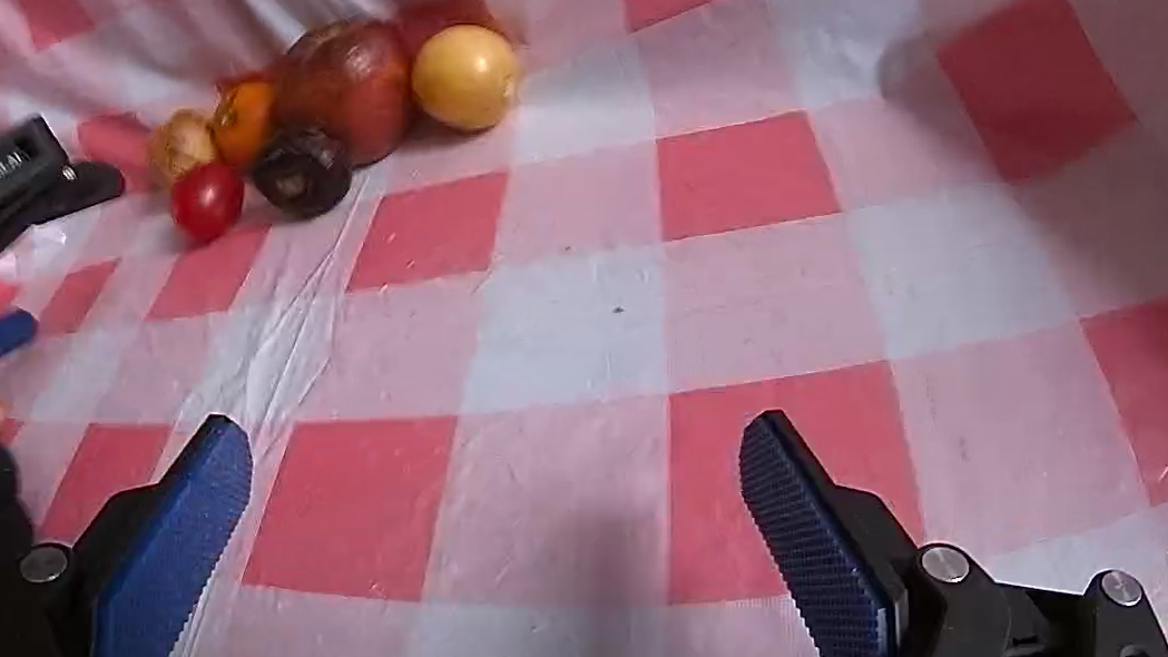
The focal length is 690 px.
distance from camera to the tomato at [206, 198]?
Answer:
It's 29.6 centimetres away.
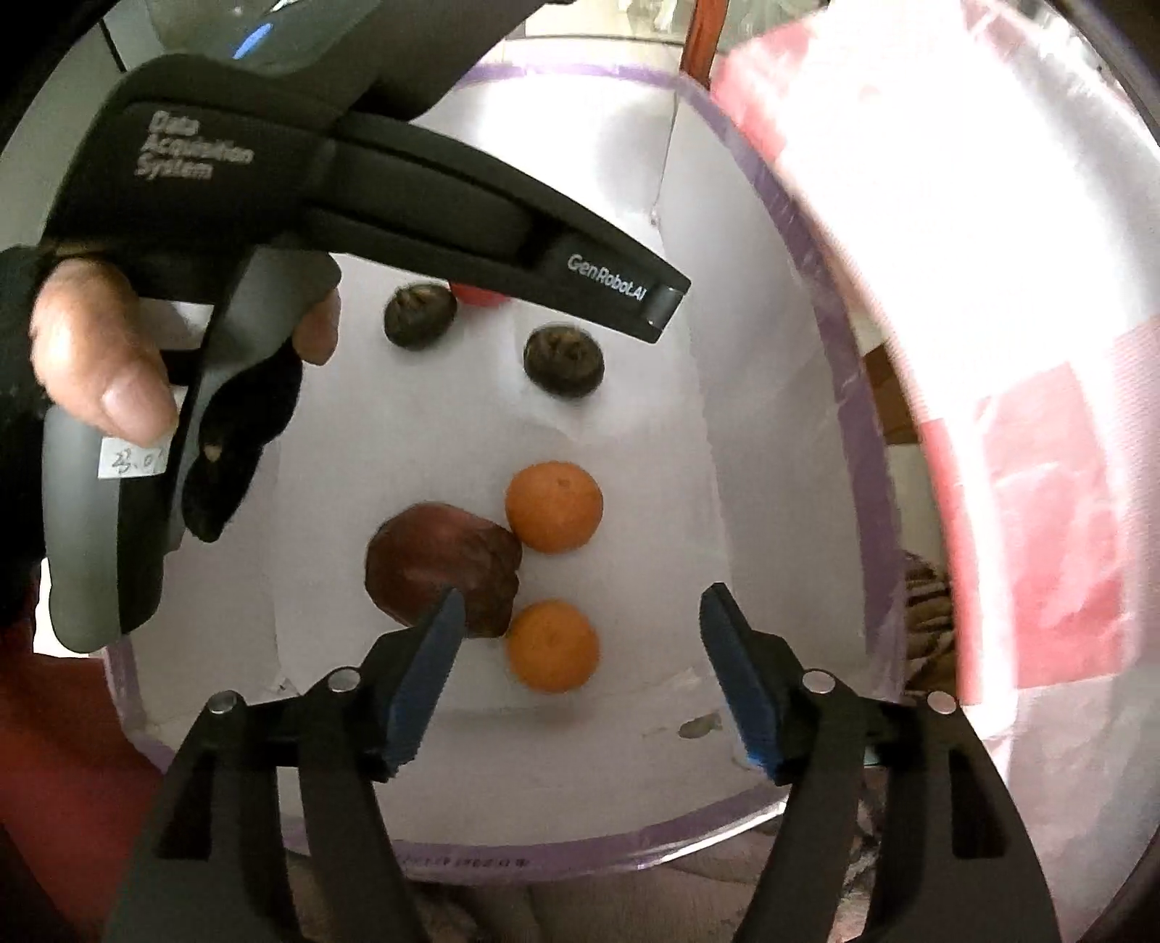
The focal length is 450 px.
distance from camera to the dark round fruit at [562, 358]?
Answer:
It's 22.5 centimetres away.
